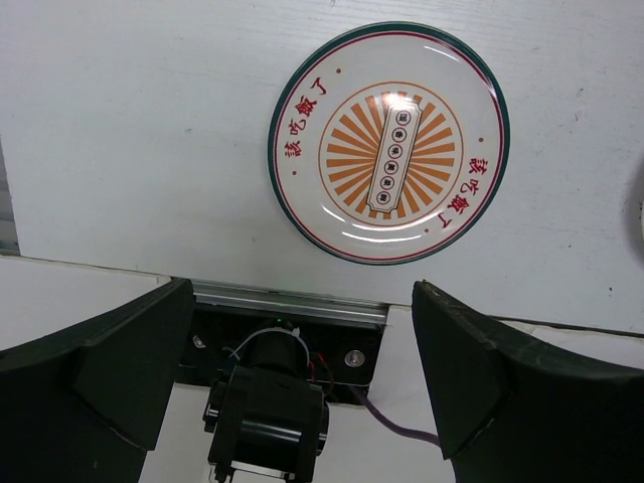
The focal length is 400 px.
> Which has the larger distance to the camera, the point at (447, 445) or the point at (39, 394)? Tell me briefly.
The point at (447, 445) is farther.
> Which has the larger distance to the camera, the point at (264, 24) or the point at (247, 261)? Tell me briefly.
The point at (247, 261) is farther.
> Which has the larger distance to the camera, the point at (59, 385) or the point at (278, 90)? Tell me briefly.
The point at (278, 90) is farther.
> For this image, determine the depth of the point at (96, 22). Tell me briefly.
About 28.9 centimetres.
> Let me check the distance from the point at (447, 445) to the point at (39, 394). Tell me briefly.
Somewhere around 10.0 centimetres.
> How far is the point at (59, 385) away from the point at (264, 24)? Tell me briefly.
Close to 28.4 centimetres.
